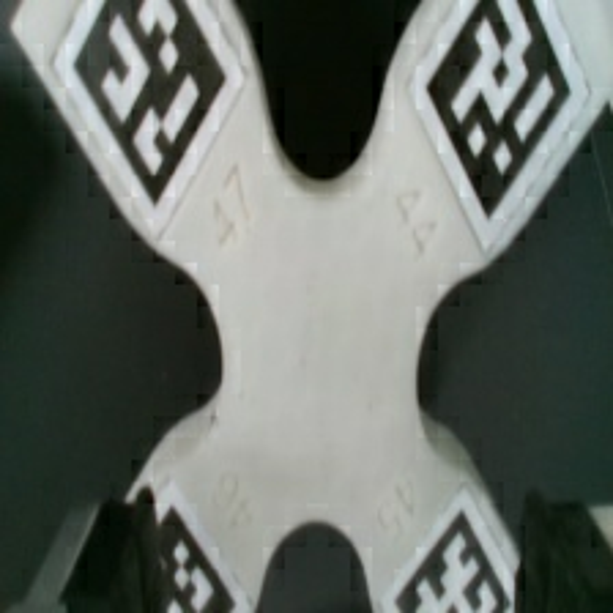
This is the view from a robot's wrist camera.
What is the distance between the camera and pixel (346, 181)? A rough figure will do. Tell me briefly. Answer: 82 mm, roughly.
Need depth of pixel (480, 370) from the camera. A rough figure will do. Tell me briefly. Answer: The camera is 132 mm from pixel (480, 370).
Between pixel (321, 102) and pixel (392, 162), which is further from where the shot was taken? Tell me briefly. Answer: Pixel (321, 102) is the farther one.
